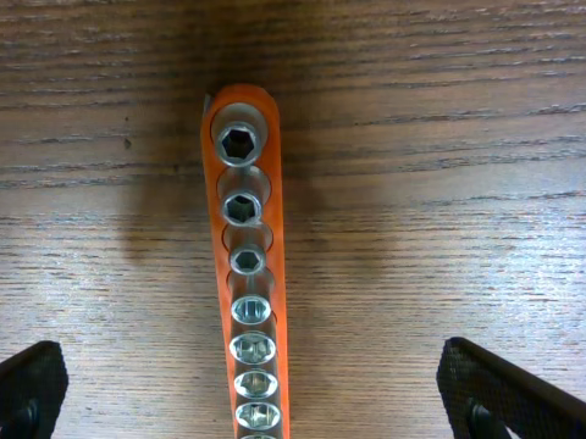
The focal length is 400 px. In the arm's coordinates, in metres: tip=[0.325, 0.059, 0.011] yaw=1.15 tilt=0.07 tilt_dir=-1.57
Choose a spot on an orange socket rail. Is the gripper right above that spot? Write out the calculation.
Orange socket rail: pixel (242, 93)
Spot straight below the gripper: (252, 355)
Offset right in the picture ≈ -0.003 m
Offset up in the picture ≈ 0.060 m
Picture right, in the arm's axes = (cos(yaw), sin(yaw)) = (cos(1.15), sin(1.15)) = (0.408, 0.913)
Picture up, in the arm's axes = (-sin(yaw), cos(yaw)) = (-0.913, 0.408)
Move = offset right × picture right + offset up × picture up = -0.003 × (0.408, 0.913) + 0.060 × (-0.913, 0.408) = (-0.056, 0.022) m
New position = tip + move = (0.325, 0.059) + (-0.056, 0.022) = (0.269, 0.081) m
Length of the move = √((-0.056)² + 0.022²) = 0.060 m
Lined up (within 0.02 m)? 0.060 ≥ 0.02, so no
